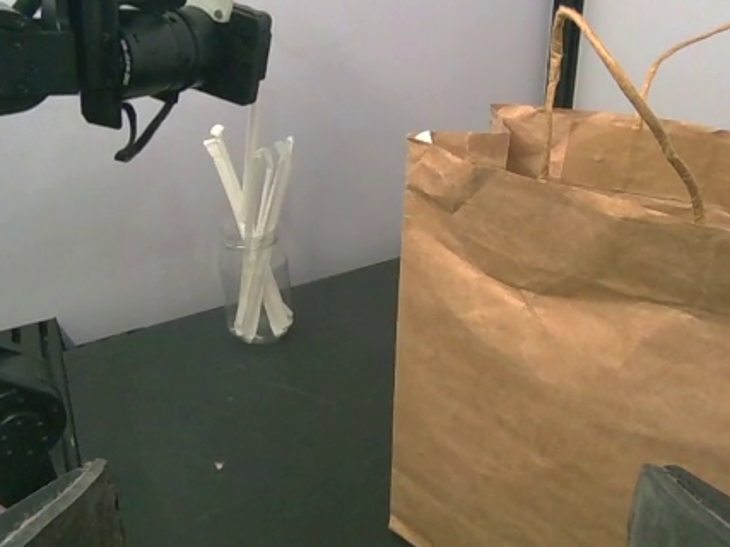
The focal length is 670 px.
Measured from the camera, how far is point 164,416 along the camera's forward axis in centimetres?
64.0

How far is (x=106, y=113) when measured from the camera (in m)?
0.421

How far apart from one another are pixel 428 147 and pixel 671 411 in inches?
7.14

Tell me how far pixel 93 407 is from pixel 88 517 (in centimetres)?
62.4

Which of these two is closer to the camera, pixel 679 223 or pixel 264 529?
pixel 679 223

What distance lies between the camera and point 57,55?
383 mm

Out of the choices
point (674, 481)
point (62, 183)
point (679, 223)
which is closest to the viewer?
point (674, 481)

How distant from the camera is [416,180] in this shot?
15.00 inches

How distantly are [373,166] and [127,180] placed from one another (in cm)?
31.7

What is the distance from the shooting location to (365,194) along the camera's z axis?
2.989 feet

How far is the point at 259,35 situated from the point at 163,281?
0.436 metres

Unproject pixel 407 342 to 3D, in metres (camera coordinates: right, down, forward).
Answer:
(0.027, 0.045, 0.432)

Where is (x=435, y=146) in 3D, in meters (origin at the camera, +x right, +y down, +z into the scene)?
(0.038, -0.069, 0.361)

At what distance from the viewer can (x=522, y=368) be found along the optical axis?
1.222 ft

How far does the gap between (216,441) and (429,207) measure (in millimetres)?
343

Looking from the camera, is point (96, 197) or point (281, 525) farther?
point (96, 197)

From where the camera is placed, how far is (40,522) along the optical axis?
74 mm

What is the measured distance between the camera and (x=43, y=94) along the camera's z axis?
385 mm

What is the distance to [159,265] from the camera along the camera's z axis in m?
0.823

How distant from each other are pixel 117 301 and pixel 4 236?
5.92 inches

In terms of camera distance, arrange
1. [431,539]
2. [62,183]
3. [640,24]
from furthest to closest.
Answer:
[640,24]
[62,183]
[431,539]

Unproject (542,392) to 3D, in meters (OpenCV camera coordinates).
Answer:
(0.097, 0.065, 0.368)
